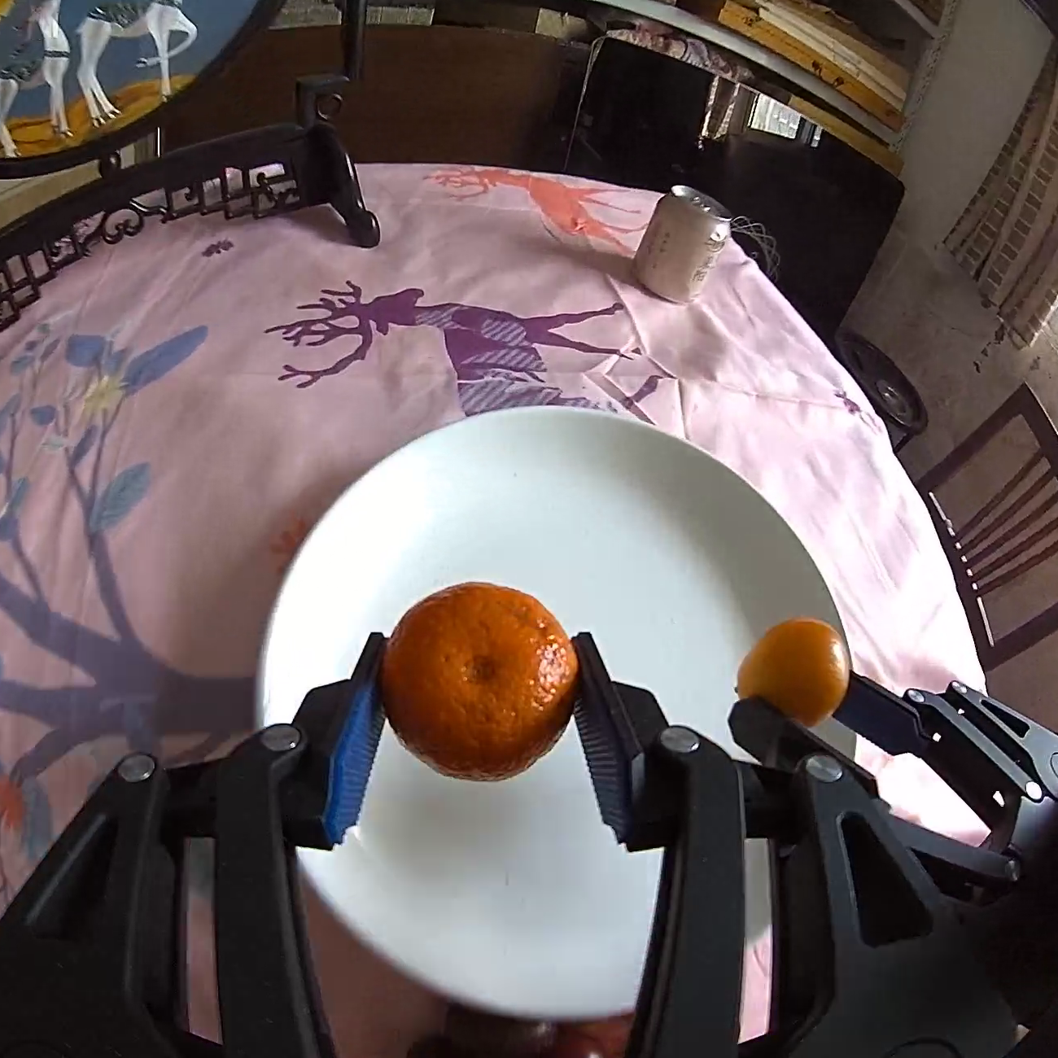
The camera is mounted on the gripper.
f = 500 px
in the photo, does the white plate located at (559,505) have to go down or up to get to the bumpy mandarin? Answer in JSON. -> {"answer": "down"}
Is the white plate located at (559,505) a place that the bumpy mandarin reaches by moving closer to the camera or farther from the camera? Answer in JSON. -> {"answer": "farther"}
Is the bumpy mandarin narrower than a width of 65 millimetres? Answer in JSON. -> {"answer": true}
